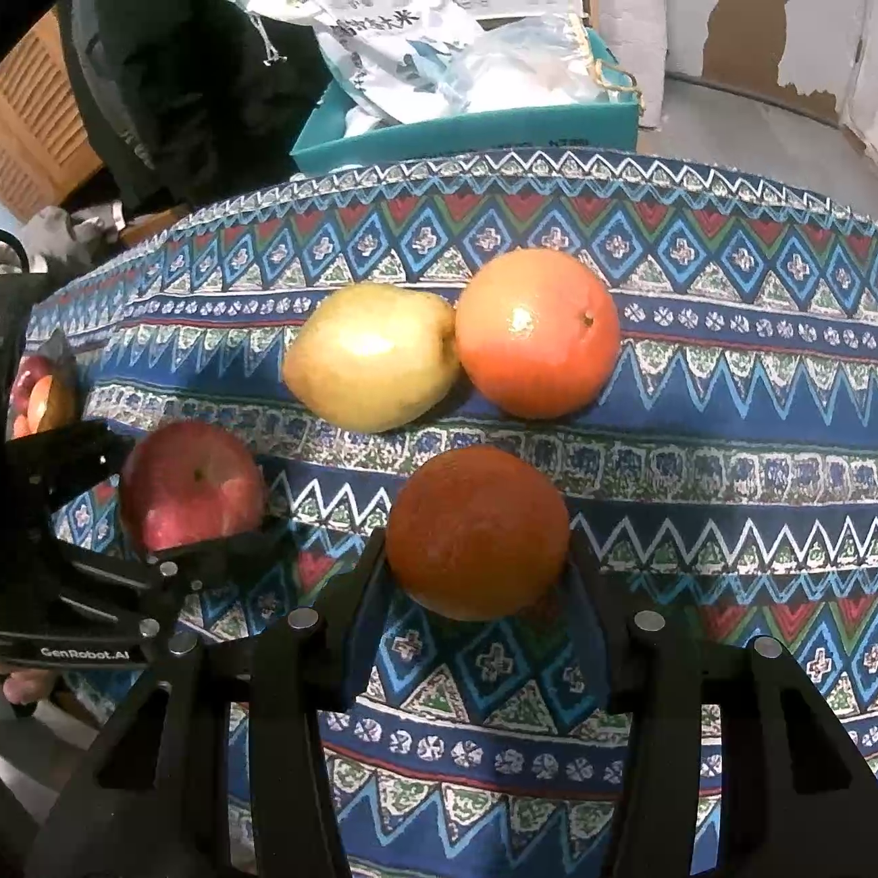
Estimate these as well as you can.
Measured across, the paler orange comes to 61 mm.
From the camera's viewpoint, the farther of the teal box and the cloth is the teal box.
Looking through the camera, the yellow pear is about 148 mm away.
